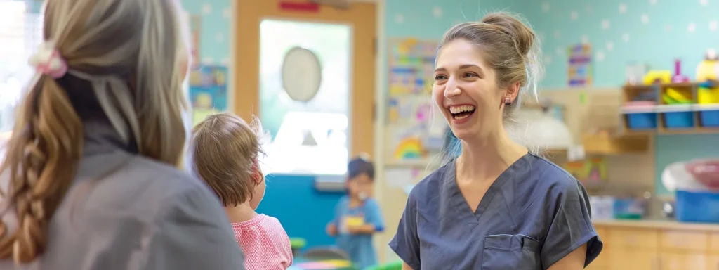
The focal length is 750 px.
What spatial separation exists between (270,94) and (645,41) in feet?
9.04

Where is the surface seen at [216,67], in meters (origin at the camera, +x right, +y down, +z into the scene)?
(-1.01, -0.47, 5.28)

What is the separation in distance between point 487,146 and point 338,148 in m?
3.85

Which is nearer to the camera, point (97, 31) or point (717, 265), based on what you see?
point (97, 31)

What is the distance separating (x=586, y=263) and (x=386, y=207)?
13.4ft

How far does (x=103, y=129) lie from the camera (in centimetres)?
85

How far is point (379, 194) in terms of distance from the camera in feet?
18.7

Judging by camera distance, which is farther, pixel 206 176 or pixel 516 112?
pixel 516 112

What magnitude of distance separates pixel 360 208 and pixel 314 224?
1019 millimetres

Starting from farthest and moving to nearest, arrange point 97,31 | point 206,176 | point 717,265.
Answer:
point 717,265, point 206,176, point 97,31

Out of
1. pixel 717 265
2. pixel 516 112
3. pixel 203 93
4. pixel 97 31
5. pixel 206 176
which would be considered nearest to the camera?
pixel 97 31

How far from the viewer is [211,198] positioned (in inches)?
33.2

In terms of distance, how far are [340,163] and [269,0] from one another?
4.22ft

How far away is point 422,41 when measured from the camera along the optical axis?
19.2 ft

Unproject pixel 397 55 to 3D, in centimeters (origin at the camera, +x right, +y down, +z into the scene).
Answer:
(29, -61, 578)

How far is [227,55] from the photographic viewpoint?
17.4 ft

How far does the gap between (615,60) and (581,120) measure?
518 mm

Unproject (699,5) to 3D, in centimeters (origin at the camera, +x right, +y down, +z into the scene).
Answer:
(236, -90, 521)

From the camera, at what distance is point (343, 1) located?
5.54 meters

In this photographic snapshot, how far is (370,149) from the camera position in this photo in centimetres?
568

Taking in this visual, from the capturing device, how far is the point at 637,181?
5496 millimetres

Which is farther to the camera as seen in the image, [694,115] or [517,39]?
[694,115]

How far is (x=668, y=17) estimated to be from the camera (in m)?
5.34
